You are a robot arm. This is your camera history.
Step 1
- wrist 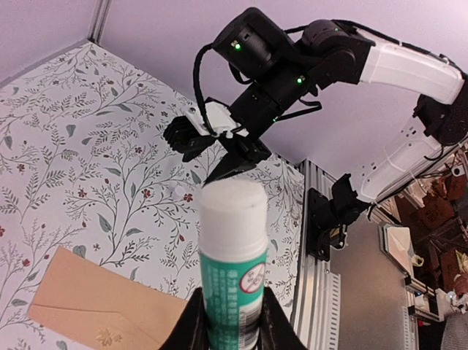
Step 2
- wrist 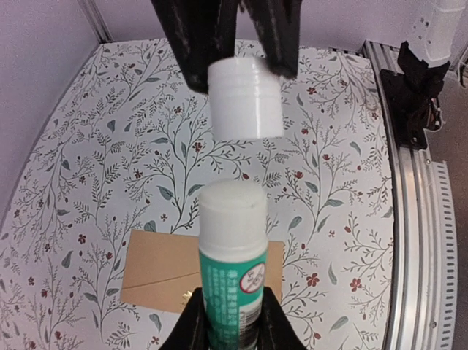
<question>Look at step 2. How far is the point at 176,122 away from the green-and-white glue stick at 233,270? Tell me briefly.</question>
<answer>I get 391 millimetres.</answer>
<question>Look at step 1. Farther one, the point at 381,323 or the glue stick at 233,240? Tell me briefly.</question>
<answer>Farther: the point at 381,323</answer>
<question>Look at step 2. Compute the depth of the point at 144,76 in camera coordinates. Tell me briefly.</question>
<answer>Close to 486 millimetres.</answer>
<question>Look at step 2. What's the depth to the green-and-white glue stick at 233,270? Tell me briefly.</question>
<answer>Its depth is about 59 millimetres.</answer>
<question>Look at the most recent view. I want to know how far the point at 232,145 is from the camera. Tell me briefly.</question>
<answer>The depth is 394 millimetres.</answer>
